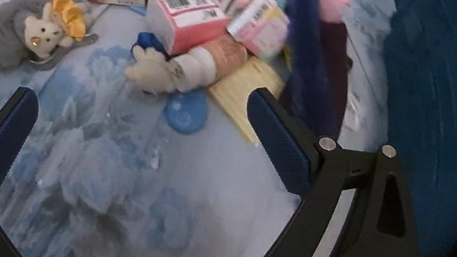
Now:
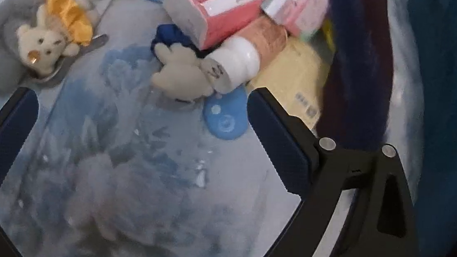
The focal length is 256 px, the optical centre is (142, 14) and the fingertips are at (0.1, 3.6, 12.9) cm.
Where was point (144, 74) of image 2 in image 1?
[122, 70]
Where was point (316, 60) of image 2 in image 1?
[275, 79]
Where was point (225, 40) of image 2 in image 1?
[190, 49]
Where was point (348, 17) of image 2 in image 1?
[305, 43]
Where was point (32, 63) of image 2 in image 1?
[33, 46]
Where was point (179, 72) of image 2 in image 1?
[148, 68]
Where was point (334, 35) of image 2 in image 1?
[292, 58]
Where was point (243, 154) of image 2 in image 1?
[194, 147]
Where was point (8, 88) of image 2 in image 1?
[9, 66]
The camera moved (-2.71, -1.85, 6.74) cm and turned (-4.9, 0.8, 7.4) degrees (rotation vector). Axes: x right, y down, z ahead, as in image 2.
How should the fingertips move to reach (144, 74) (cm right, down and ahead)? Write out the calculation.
Match in image 1: (122, 70)
Lens distortion: small
Corrected for the turn = (122, 70) rotated by (4.9, -0.8, -7.4) degrees = (125, 50)
Parallax in y = 50 - 74 = -24 px
Pixels from centre = 50 - 14 = 36 px
Depth = (focal length · move down - pixels from centre · move ahead) / parallax = (256 · (-1.85) - 36 · 6.74) / (-24) = (-473.6 - 242.64) / (-24) = -716.24 / (-24) = 29.8 cm
Right of the camera = (x - centre x) · depth / focal length = (144 - 142) · 29.8 / 256 = 0.2 cm
Down from the camera = (y - centre y) · depth / focal length = (74 - 14) · 29.8 / 256 = 7.0 cm
From the fingertips = (right, down, depth) - fingertips = (0.2, 7.0, 29.8) - (0.1, 3.6, 12.9) = (0.1, 3.4, 16.9) cm
Would the fingertips close on that exact spot? no
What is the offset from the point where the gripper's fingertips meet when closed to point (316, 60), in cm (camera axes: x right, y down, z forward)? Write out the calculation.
Match in image 1: (275, 79)
Lens distortion: too large to triangulate
Estimated depth ≈ 27.0 cm
Right of the camera ≈ 22.6 cm
Down from the camera ≈ 6.0 cm
From the fingertips = (right, down, depth) - fingertips = (22.6, 6.0, 27.0) - (0.1, 3.6, 12.9) = (22.5, 2.4, 14.1) cm
Would the fingertips close on that exact spot? no
